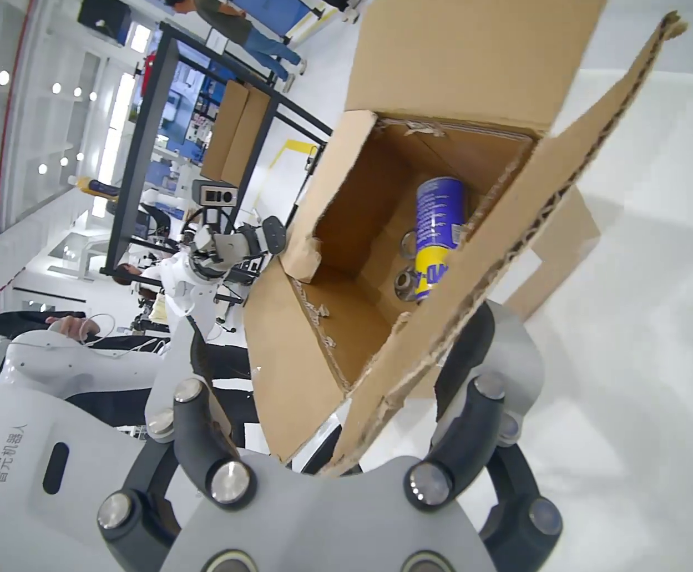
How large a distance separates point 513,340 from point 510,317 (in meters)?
0.011

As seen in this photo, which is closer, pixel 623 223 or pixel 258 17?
pixel 623 223

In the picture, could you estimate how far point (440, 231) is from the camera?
327 millimetres

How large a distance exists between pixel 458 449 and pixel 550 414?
26.7 centimetres

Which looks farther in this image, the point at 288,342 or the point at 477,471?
the point at 288,342

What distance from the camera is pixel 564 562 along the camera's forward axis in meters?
0.210

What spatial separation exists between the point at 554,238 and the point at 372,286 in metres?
0.297

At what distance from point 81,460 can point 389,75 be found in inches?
23.26

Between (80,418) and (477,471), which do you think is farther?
(80,418)

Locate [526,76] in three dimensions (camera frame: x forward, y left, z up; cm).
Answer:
(15.6, -11.2, 13.0)

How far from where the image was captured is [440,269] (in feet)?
1.029

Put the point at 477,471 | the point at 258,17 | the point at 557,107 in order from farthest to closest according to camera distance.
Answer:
1. the point at 258,17
2. the point at 557,107
3. the point at 477,471

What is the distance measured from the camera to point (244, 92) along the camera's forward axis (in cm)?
78.5

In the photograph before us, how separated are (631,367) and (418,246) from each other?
23.3 centimetres

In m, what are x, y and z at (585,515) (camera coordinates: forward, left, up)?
(0.210, -0.204, -0.197)

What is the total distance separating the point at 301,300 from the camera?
14.03 inches

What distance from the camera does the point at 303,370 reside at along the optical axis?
0.300 m

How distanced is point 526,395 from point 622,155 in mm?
318

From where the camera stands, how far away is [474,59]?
7.45 inches

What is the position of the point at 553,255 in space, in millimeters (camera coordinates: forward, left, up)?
(234, -185, 27)

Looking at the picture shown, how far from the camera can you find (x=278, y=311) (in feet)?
1.258

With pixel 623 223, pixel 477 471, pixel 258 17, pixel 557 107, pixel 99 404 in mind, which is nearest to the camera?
pixel 477 471

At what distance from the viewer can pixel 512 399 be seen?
77 mm
